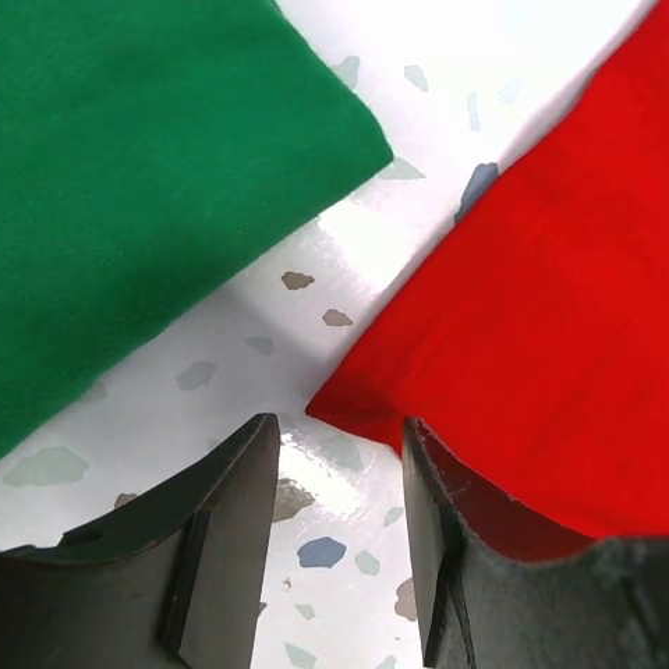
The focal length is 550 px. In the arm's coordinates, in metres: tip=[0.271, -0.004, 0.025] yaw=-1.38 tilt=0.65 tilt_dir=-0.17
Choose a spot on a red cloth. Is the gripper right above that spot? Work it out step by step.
Red cloth: pixel (600, 337)
Where the gripper would land: (325, 406)
Offset right in the picture ≈ 0.096 m
Offset up in the picture ≈ 0.016 m
Picture right, in the arm's axes = (cos(yaw), sin(yaw)) = (cos(-1.38), sin(-1.38)) = (0.190, -0.982)
Picture up, in the arm's axes = (-sin(yaw), cos(yaw)) = (0.982, 0.190)
Move = offset right × picture right + offset up × picture up = 0.096 × (0.190, -0.982) + 0.016 × (0.982, 0.190) = (0.034, -0.091) m
Goal = tip + move = (0.271, -0.004) + (0.034, -0.091) = (0.305, -0.095) m
Distance to move = √(0.034² + (-0.091)²) = 0.097 m
Lined up (within 0.02 m)? 0.097 ≥ 0.02, so no
